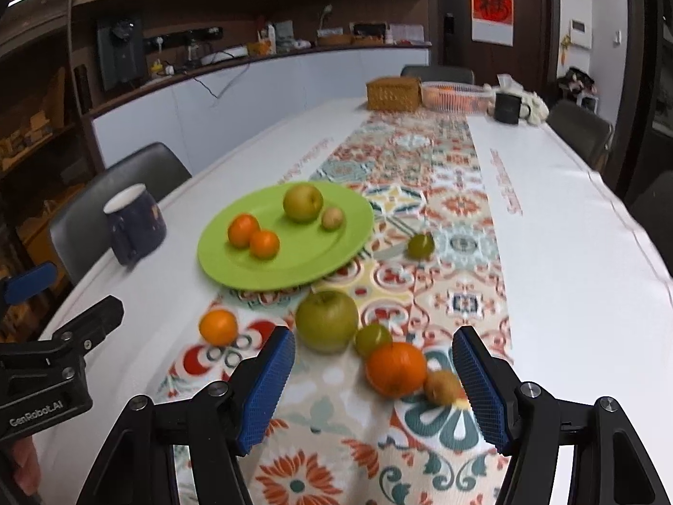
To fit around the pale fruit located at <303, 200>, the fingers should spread 0.050 metres.
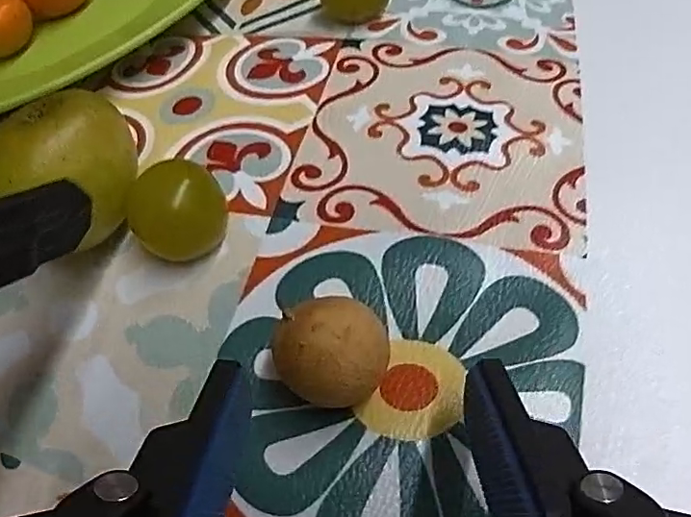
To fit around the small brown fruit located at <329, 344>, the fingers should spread 0.026 metres.
